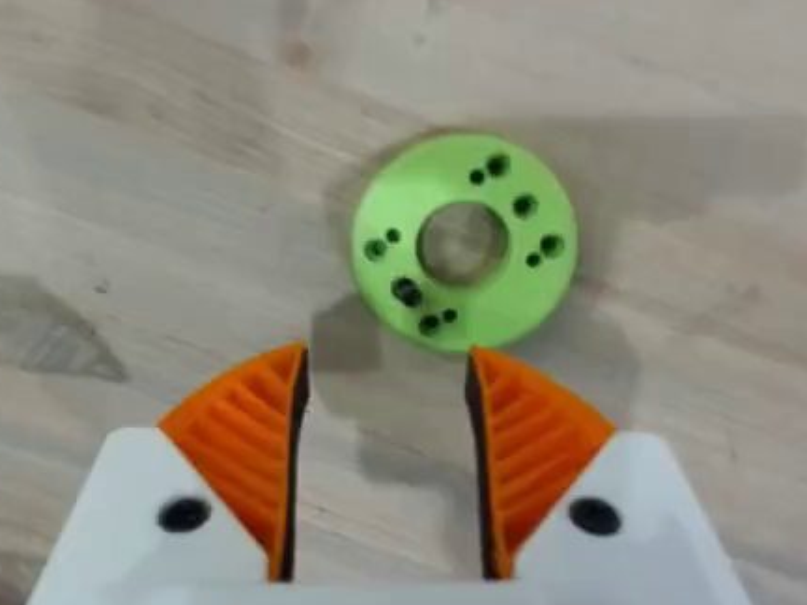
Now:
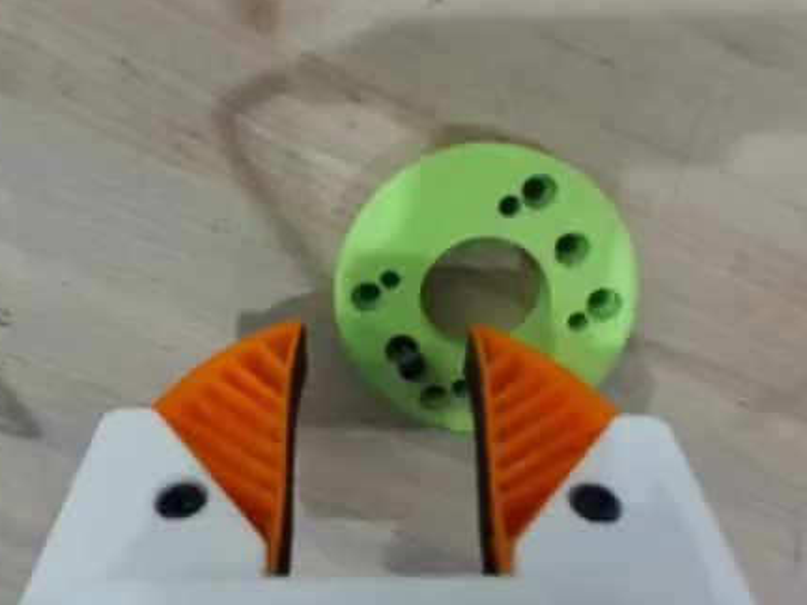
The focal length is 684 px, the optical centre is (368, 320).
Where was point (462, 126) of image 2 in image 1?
[442, 125]
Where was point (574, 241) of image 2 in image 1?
[526, 201]
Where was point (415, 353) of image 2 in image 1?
[413, 287]
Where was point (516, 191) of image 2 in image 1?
[481, 166]
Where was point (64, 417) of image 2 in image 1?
[146, 364]
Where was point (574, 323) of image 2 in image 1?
[531, 262]
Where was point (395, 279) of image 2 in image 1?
[396, 235]
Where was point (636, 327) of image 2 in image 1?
[577, 265]
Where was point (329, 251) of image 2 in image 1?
[346, 220]
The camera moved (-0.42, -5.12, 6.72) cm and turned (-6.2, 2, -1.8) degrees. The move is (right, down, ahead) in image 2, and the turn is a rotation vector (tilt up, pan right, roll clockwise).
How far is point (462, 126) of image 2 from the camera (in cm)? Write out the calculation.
Match in image 1: (442, 125)
Lens distortion: small
Without the rotation = (442, 125) rotated by (6.2, -2, 1.8) degrees = (428, 45)
Shift in y = 45 − 126 = -81 px
Pixels from centre = 45 − 320 = -275 px
Depth = (focal length × move down − pixels from centre × move ahead) ÷ shift = (684 × (-5.12) − (-275) × 6.72) ÷ (-81) = (-3502.08 − (-1848)) ÷ (-81) = -1654.08 ÷ (-81) = 20.4 cm
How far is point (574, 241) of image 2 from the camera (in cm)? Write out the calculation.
Match in image 1: (526, 201)
Lens distortion: small
Without the rotation = (526, 201) rotated by (6.2, -2, 1.8) degrees = (509, 129)
Shift in y = 129 − 241 = -112 px
Pixels from centre = 129 − 320 = -191 px
Depth = (focal length × move down − pixels from centre × move ahead) ÷ shift = (684 × (-5.12) − (-191) × 6.72) ÷ (-112) = (-3502.08 − (-1283.52)) ÷ (-112) = -2218.56 ÷ (-112) = 19.8 cm
